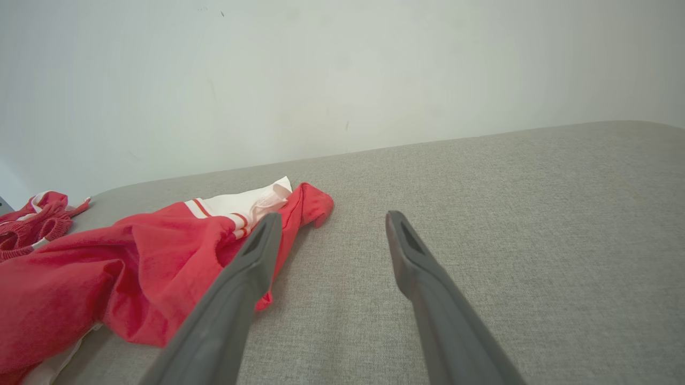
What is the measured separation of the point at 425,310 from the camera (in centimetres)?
7.1

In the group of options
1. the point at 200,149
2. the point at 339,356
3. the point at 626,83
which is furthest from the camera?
the point at 200,149

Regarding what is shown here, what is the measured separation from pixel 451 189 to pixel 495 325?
0.146 m

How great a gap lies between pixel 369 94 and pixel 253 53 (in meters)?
0.245

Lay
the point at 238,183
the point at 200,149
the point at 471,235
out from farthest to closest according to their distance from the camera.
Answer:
1. the point at 200,149
2. the point at 238,183
3. the point at 471,235

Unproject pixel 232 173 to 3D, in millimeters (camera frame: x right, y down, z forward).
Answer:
(-191, -69, 439)

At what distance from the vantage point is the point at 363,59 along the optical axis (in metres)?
0.486

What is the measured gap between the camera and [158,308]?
7.06 inches

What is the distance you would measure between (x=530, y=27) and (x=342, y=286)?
529mm

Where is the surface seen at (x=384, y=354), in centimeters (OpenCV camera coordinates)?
(2.4, 8.4, 15.4)

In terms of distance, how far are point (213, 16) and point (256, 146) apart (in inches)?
10.33

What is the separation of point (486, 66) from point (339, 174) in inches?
14.00

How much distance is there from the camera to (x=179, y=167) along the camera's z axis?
690 mm

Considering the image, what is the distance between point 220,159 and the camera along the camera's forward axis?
656 millimetres

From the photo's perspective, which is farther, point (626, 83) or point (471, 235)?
point (626, 83)

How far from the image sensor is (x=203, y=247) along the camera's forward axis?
20.5cm

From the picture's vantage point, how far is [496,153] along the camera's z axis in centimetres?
31.4

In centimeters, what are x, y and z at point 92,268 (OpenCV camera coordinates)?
(-19.6, 4.3, 19.3)

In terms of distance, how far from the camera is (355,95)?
523mm

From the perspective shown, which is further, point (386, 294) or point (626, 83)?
point (626, 83)

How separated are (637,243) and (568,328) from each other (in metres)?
0.096

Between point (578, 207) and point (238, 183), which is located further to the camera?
point (238, 183)

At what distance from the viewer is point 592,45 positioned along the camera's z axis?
41.3 cm
